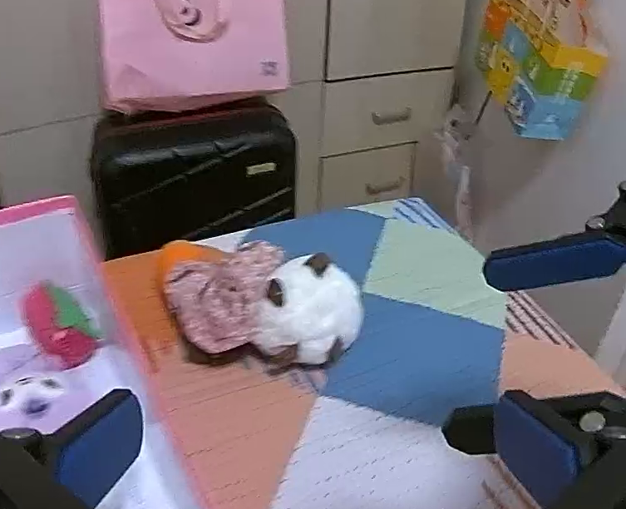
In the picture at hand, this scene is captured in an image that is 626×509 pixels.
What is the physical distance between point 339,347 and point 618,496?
356mm

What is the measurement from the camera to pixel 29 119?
1.035 meters

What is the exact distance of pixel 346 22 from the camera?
1.189m

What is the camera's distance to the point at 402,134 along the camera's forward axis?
4.658 ft

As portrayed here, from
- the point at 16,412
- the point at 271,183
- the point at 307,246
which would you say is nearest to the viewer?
the point at 16,412

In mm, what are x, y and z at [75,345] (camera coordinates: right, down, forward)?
(-165, 63, 406)

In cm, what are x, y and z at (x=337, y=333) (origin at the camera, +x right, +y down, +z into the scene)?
(1.7, 5.3, 41.9)

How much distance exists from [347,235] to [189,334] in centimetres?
21.0

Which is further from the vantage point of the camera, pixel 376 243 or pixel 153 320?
pixel 376 243

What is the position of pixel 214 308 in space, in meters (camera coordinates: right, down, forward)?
(-0.066, 0.037, 0.415)

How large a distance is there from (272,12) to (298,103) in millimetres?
286

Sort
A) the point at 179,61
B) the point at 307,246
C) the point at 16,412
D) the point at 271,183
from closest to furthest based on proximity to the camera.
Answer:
the point at 16,412, the point at 307,246, the point at 179,61, the point at 271,183

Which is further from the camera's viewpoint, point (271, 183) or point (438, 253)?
point (271, 183)

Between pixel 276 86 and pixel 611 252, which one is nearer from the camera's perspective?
pixel 611 252

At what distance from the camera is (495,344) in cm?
46.6

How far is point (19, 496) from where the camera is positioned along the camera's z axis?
72 mm

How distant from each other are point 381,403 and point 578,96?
77.5 centimetres

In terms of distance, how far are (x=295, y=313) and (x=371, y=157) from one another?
1.061 m

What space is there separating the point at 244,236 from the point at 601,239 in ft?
1.319

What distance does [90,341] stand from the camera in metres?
0.417

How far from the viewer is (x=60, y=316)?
0.401 meters

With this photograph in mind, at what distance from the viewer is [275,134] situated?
1.032 meters

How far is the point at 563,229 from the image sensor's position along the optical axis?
1.141 meters
